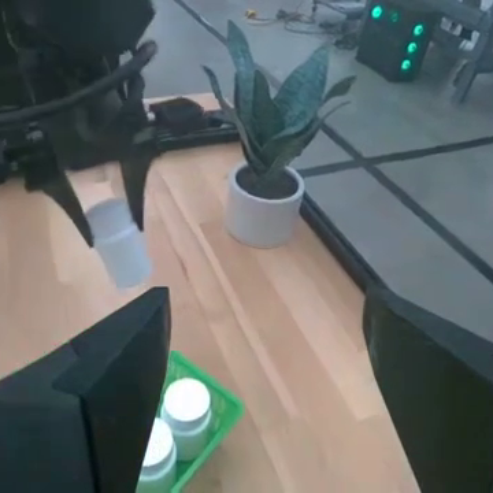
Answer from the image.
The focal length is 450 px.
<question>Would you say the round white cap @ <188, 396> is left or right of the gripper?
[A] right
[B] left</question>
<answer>[B] left</answer>
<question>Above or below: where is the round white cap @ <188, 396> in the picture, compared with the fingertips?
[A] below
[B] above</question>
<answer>[A] below</answer>
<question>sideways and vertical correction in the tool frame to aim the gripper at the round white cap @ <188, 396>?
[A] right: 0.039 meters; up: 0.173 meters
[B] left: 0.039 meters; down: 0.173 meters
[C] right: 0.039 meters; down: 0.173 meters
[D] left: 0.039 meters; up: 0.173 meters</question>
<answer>[B] left: 0.039 meters; down: 0.173 meters</answer>
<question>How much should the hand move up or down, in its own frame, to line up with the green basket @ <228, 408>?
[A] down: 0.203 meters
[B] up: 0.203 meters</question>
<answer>[A] down: 0.203 meters</answer>
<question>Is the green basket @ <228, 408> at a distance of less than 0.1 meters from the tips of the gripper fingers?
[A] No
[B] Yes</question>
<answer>[A] No</answer>
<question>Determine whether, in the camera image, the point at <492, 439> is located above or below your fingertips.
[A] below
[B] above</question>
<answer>[A] below</answer>
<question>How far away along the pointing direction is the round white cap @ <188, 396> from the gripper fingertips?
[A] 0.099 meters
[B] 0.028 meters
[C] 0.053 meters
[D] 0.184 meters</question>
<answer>[D] 0.184 meters</answer>
